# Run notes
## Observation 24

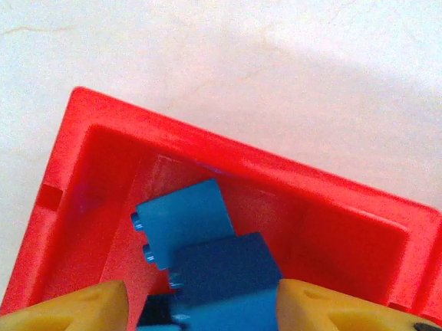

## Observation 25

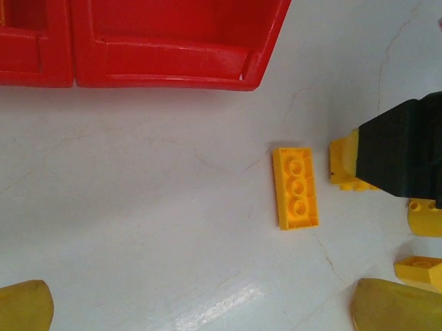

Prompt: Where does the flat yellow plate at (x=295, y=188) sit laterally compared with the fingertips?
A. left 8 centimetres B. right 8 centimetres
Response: B

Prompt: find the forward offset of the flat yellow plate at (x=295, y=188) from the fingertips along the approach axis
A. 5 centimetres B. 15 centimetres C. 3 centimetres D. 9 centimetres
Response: B

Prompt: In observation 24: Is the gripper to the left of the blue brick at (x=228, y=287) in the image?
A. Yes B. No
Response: A

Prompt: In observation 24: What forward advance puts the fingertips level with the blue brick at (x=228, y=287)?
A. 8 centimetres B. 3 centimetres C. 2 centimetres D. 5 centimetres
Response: C

